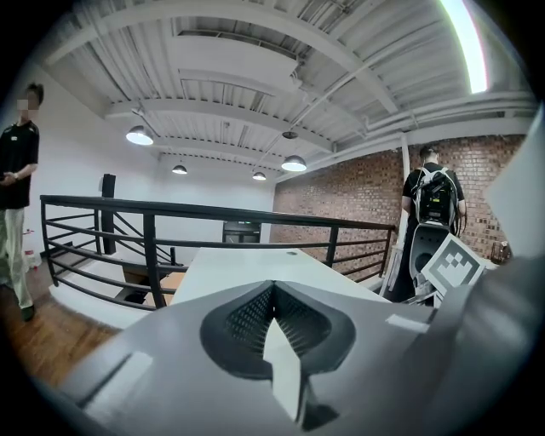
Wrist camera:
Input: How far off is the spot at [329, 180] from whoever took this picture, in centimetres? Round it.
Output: roughly 325 centimetres
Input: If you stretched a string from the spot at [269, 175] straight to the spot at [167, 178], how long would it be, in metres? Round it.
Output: roughly 5.00 metres
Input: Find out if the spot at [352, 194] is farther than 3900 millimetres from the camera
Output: no
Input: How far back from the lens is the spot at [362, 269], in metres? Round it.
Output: roughly 1.39 metres
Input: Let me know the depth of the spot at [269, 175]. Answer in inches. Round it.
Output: roughly 257 inches
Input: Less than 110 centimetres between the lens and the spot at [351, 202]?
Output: no
